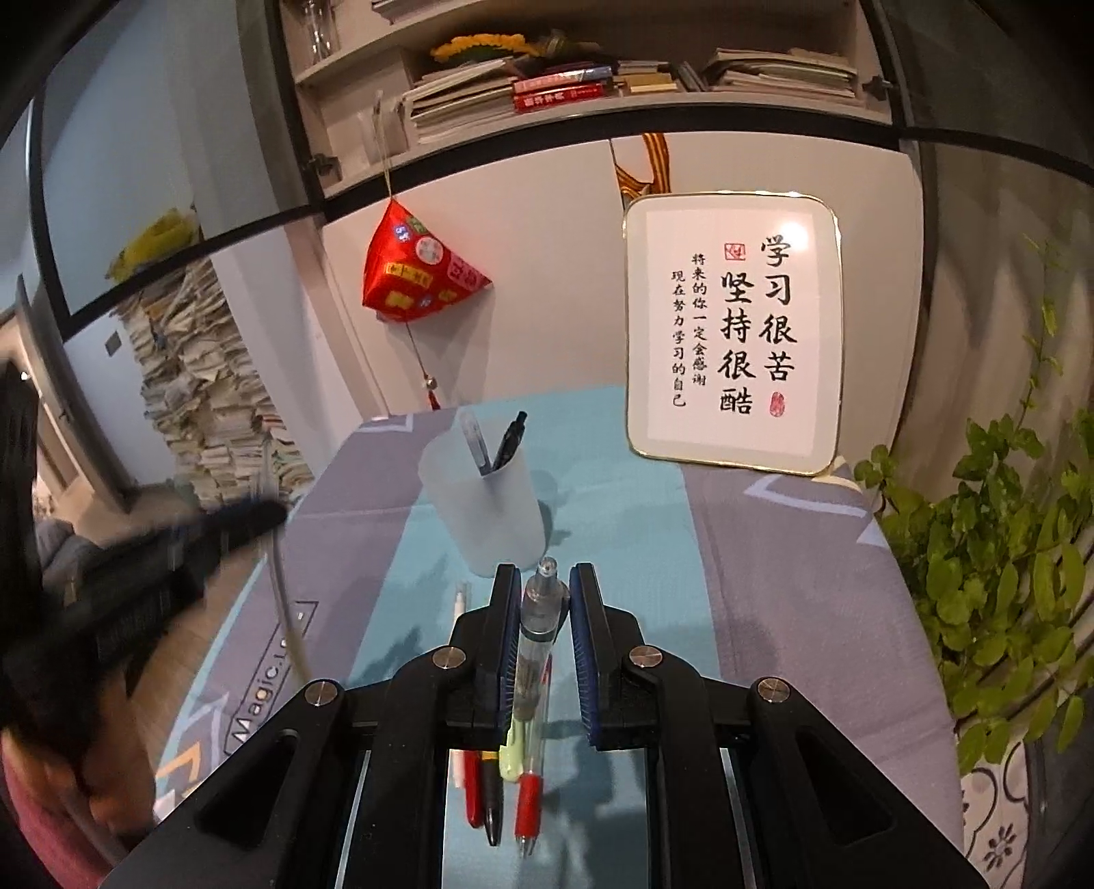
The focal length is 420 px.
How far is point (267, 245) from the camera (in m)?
0.55
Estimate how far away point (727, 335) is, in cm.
31.5
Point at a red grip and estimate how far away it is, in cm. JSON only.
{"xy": [529, 807], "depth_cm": 16.3}
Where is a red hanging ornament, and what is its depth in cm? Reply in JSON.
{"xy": [418, 274], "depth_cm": 52.5}
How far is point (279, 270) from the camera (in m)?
0.58
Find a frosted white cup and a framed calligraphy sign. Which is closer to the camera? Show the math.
Frosted white cup: at (485, 507), depth ~ 26.6 cm
Framed calligraphy sign: at (734, 335), depth ~ 31.2 cm
Compare the depths: 26.6 < 31.2
Closer to the camera: frosted white cup
